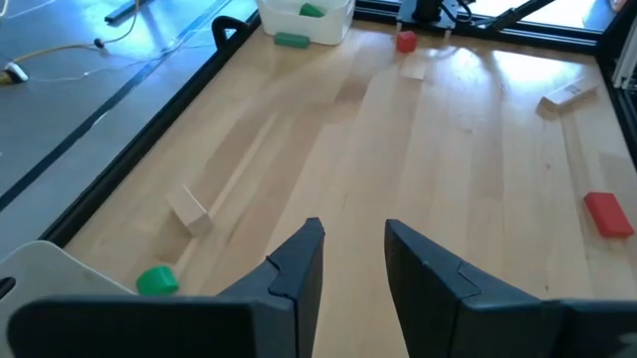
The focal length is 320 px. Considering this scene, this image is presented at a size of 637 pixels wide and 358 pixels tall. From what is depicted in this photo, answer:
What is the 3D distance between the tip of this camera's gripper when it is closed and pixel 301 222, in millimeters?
314

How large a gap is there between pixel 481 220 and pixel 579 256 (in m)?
0.119

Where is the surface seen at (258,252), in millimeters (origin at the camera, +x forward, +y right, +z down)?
(393, -77, 85)

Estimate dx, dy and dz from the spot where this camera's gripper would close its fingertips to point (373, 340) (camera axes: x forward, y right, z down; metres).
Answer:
(0.222, 0.044, 0.144)

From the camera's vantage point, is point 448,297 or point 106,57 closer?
point 448,297

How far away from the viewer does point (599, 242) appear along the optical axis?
1.323 ft

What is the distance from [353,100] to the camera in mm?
578

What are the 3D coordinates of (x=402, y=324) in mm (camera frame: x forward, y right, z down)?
(85, 21, 37)

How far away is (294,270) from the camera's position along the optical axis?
0.232ft

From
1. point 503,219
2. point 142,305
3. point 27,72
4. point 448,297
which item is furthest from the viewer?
point 27,72

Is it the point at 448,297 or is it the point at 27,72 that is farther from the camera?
the point at 27,72

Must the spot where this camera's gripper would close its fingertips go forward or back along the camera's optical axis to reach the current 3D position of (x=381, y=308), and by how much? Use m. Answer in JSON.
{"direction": "forward", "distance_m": 0.242}

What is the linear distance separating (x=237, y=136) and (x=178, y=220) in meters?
0.166

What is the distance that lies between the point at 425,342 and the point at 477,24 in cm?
80.8

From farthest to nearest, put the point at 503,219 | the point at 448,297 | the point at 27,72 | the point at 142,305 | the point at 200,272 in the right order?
1. the point at 27,72
2. the point at 503,219
3. the point at 200,272
4. the point at 448,297
5. the point at 142,305

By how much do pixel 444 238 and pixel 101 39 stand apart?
2890mm

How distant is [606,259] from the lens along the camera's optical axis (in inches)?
15.35

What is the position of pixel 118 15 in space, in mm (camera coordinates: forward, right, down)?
(2613, -1662, -1372)

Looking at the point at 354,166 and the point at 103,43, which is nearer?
the point at 354,166

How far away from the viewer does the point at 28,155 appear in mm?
1629

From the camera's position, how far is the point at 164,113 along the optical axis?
0.533 meters

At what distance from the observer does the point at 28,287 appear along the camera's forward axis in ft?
1.045

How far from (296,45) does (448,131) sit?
1.217ft

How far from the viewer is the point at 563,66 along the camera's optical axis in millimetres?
653

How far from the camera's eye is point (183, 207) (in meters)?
0.400

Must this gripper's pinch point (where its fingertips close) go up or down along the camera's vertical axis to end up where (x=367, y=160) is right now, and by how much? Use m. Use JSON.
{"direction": "up", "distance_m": 0.052}

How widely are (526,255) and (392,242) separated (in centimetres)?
38.2
